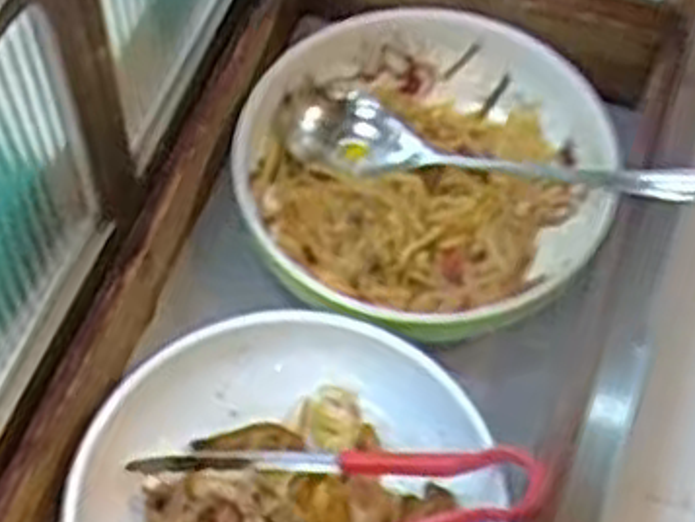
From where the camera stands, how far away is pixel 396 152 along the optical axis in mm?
852

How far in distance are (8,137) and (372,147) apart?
28.3 cm

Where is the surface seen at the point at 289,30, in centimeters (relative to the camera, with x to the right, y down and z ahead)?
(-4.6, -18.3, 96.9)

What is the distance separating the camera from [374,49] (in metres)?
0.897

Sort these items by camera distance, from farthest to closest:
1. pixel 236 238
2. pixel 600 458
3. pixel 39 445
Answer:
pixel 600 458 → pixel 236 238 → pixel 39 445

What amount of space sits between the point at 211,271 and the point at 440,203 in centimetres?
16.4

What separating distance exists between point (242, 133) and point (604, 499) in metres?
0.374

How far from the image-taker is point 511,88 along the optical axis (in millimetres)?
878

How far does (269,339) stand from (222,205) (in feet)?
0.379

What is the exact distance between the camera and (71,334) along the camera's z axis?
72.9cm

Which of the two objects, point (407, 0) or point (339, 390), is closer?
point (339, 390)

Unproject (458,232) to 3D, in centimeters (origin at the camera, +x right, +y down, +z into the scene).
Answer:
(7.5, -1.9, 82.9)

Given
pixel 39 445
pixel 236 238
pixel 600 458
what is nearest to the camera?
pixel 39 445

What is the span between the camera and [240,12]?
0.829 meters

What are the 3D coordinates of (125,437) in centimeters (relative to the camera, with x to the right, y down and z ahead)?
(-13.9, 11.0, 76.3)

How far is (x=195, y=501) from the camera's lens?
72.5 centimetres

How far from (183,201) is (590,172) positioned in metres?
0.267

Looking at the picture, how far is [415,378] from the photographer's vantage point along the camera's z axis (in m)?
0.735

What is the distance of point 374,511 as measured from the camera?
719 millimetres

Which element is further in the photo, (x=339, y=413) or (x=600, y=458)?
(x=600, y=458)

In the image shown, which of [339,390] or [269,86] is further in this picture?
[269,86]

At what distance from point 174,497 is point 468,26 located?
0.389 metres

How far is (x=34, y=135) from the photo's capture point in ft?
2.154
